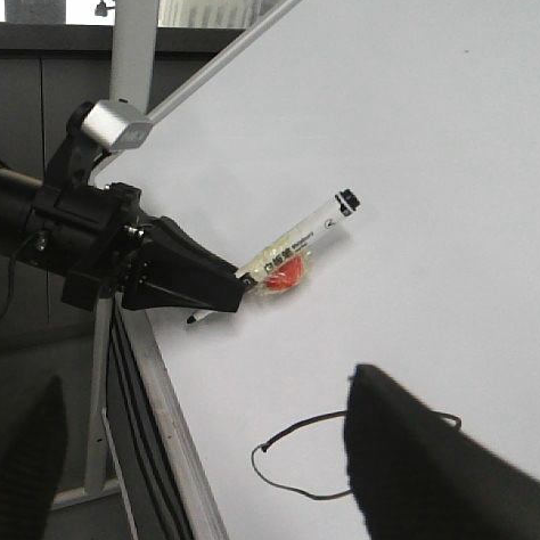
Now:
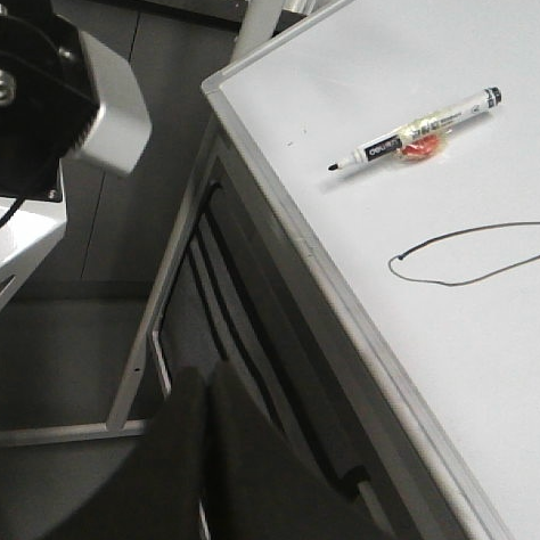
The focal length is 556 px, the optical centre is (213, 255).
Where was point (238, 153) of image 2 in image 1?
hidden
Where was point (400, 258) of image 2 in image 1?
[263, 448]
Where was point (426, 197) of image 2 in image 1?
[293, 357]
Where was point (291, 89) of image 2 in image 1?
[164, 186]
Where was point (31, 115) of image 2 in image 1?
moved
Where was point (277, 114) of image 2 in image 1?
hidden
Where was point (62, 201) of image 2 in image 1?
out of view
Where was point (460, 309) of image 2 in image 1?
[324, 538]
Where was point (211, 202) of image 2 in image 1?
hidden
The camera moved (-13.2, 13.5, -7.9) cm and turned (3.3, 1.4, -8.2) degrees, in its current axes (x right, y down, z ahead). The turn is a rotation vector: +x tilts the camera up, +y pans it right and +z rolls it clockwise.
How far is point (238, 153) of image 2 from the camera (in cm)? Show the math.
In image 1: hidden, so can't triangulate
Estimated depth ≈ 56.8 cm
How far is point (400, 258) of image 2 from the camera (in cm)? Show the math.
In image 1: (263, 448)
Lens distortion: small
Without the rotation = (263, 448) rotated by (-3.3, -1.4, 8.2) degrees = (219, 489)
Disparity in y = 489 − 258 = 231 px
Pixels from centre = 489 − 255 = 234 px
Depth = (focal length × move down − pixels from centre × move ahead) ÷ disparity = (556 × 13.5 − 234 × (-7.9)) ÷ 231 = (7506 − (-1848.6)) ÷ 231 = 9354.6 ÷ 231 = 40.5 cm
